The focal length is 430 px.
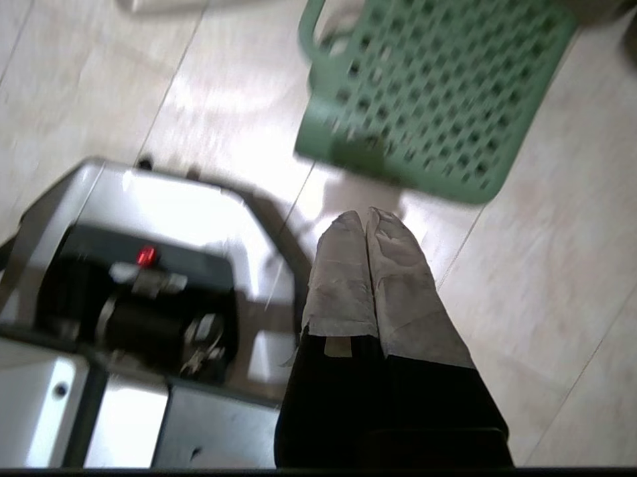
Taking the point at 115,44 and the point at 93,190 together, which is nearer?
the point at 93,190

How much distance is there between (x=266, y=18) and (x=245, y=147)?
274 millimetres

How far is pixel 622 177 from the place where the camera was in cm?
85.8

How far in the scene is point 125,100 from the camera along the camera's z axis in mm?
934

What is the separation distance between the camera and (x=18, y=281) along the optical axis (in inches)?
27.23

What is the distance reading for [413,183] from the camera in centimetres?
66.2

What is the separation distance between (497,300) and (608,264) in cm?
23.5

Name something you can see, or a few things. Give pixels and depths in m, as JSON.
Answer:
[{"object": "basket", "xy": [433, 87], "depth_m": 0.628}]

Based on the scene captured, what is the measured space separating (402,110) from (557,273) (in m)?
0.501

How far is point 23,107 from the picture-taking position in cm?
95.7

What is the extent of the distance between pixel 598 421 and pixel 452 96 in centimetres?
72.6

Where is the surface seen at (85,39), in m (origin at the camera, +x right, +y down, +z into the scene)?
(-0.508, -0.434, 0.939)

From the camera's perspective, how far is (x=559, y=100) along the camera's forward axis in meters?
0.850

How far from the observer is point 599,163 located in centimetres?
85.8

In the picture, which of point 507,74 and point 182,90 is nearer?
point 507,74

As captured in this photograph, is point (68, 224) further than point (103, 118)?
No

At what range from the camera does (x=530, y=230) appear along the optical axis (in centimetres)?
86.0

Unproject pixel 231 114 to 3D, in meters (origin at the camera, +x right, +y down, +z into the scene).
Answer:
(-0.184, -0.263, 0.911)
